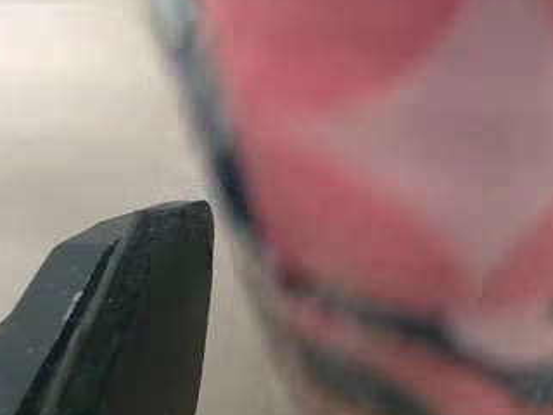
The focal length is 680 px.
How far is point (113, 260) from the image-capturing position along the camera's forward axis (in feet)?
0.247

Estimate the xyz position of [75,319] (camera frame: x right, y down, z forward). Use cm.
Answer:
(-1.9, 1.0, 6.8)

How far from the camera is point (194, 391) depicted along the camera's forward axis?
0.085 meters

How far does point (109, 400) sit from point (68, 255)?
0.018m

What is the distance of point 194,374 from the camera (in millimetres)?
86

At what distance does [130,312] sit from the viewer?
71mm

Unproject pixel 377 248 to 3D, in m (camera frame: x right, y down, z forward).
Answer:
(0.009, 0.004, 0.063)

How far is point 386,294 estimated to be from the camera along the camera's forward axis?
0.221 ft

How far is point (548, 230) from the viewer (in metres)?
0.061

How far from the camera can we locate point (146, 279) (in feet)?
0.243

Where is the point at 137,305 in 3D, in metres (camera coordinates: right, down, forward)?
(-0.014, 0.010, 0.072)

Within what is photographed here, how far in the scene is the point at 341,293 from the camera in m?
0.071

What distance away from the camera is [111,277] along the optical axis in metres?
0.073
